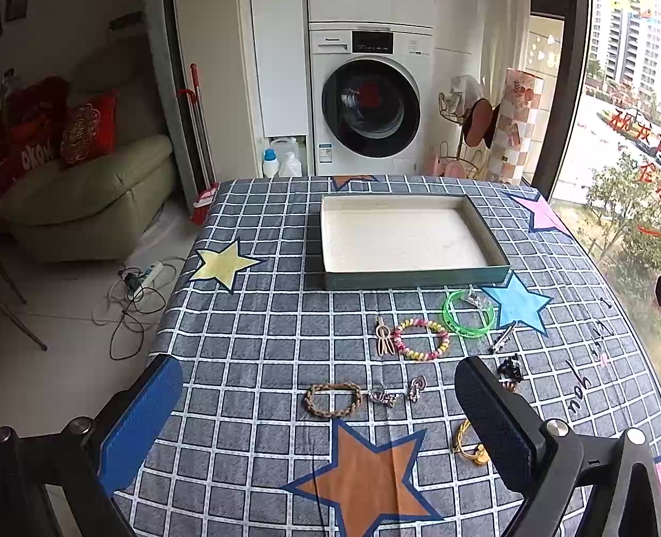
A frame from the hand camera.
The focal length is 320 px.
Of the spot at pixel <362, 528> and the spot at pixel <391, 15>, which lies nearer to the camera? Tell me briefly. the spot at pixel <362, 528>
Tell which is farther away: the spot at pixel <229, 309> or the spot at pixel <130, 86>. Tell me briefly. The spot at pixel <130, 86> is farther.
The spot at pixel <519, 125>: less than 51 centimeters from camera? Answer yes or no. No.
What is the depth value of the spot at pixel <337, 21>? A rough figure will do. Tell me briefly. Approximately 116 centimeters.
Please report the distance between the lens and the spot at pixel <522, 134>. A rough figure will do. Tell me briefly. Looks like 106 centimeters.
